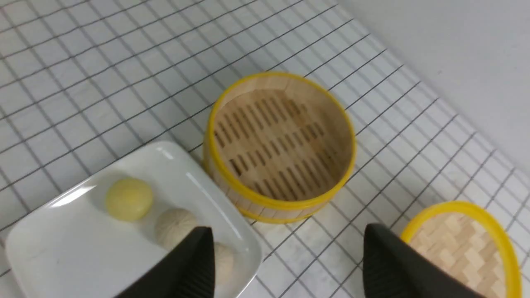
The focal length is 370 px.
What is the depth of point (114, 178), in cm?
50.9
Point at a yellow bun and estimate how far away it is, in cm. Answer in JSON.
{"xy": [129, 193], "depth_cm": 47.0}
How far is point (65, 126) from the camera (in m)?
0.542
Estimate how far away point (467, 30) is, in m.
0.647
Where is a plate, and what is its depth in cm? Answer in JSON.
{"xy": [80, 253], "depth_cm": 46.0}
